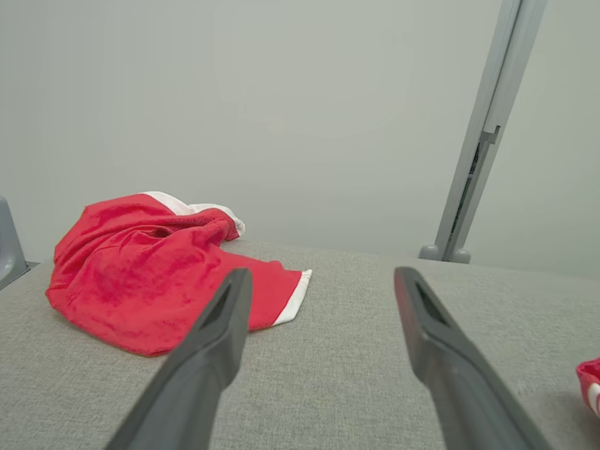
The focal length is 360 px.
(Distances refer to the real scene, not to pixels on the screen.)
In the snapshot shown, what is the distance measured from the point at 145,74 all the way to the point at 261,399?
68.5 centimetres

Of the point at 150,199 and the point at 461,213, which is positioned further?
the point at 461,213

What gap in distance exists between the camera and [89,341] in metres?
0.275

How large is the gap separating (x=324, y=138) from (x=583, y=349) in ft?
1.853

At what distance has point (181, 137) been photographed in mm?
760

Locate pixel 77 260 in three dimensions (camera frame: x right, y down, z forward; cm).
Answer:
(-19.0, 3.1, 31.7)

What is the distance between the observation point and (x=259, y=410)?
0.218 metres

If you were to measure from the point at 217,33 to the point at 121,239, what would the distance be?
499mm

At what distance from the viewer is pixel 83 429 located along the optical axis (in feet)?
0.676

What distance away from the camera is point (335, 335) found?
11.24 inches

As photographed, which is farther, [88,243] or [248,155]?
[248,155]

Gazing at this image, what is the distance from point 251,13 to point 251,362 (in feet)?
2.038

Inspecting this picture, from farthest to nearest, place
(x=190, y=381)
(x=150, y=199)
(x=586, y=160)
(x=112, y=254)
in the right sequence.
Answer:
(x=586, y=160) > (x=150, y=199) > (x=112, y=254) > (x=190, y=381)

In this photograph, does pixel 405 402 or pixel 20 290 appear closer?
pixel 405 402

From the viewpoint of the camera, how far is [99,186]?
2.700ft

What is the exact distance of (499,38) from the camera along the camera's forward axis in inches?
24.61

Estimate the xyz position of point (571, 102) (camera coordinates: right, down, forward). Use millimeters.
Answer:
(513, -234, 643)

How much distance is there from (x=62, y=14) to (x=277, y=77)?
1.310ft

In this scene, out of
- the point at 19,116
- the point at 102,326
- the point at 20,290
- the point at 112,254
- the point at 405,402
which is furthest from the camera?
the point at 19,116

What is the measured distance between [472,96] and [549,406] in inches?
23.51

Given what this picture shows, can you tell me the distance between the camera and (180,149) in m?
0.771

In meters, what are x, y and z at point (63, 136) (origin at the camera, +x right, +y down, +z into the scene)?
(-0.487, -0.182, 0.783)

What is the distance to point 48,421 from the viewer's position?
21.1 cm
